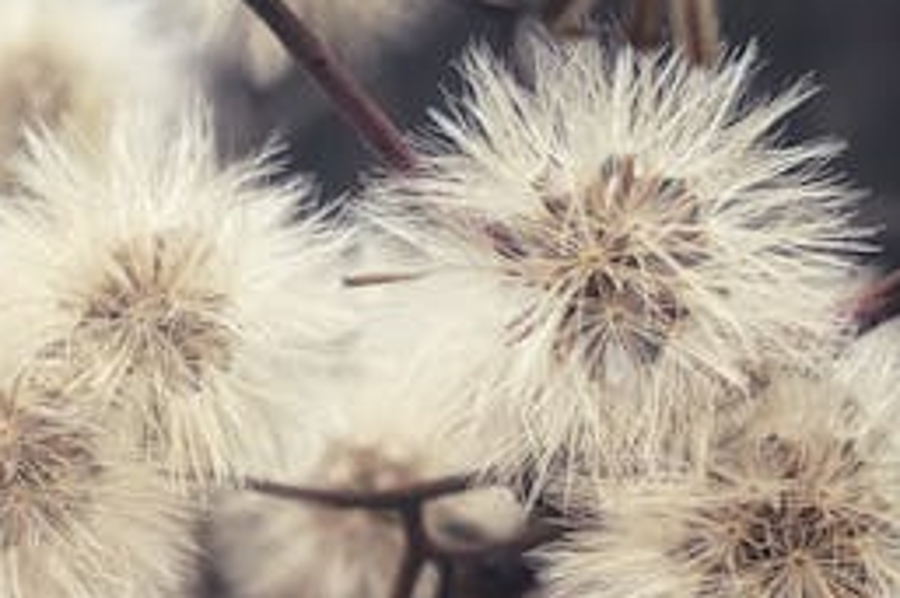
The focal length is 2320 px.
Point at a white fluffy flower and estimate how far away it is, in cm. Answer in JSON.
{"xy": [618, 253], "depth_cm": 8.8}
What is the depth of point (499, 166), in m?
0.089
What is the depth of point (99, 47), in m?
0.128
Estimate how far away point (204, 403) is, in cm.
9.2
